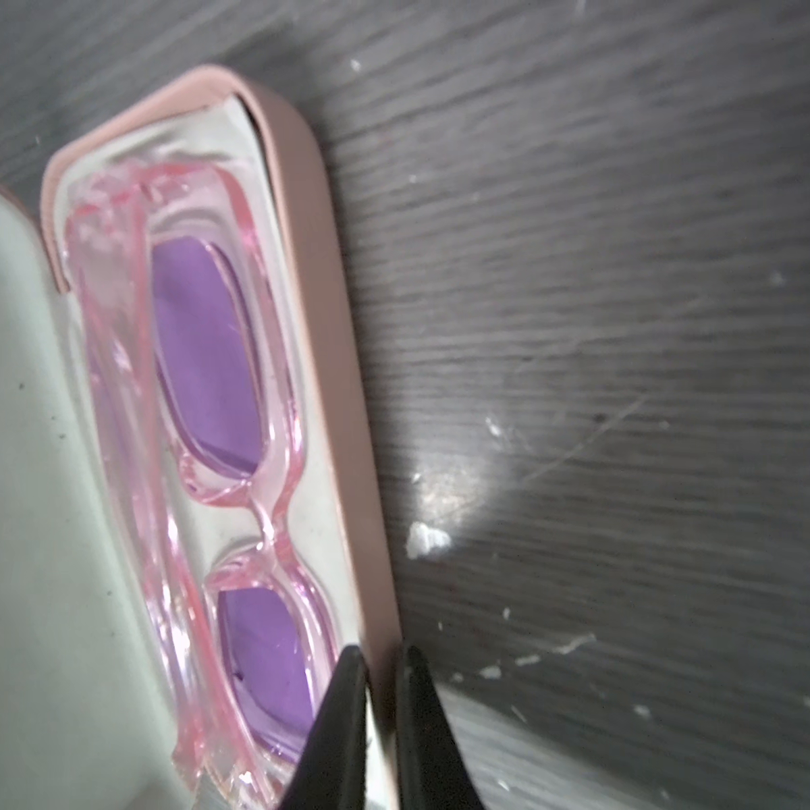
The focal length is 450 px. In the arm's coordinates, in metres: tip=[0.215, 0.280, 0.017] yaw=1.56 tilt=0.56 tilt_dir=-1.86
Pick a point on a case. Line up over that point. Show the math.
Case: at (65, 547)
Where the gripper would land: (399, 665)
Offset right in the image ≈ -0.091 m
Offset up in the image ≈ 0.006 m
Image right, in the arm's axes = (cos(yaw), sin(yaw)) = (cos(1.56), sin(1.56)) = (0.011, 1.000)
Image up, in the arm's axes = (-sin(yaw), cos(yaw)) = (-1.000, 0.011)
Move = offset right × image right + offset up × image up = -0.091 × (0.011, 1.000) + 0.006 × (-1.000, 0.011) = (-0.007, -0.091) m
Goal = tip + move = (0.215, 0.280) + (-0.007, -0.091) = (0.208, 0.189) m
Distance to move = √((-0.007)² + (-0.091)²) = 0.091 m
Already lined up (within 0.02 m)? 0.091 ≥ 0.02, so no
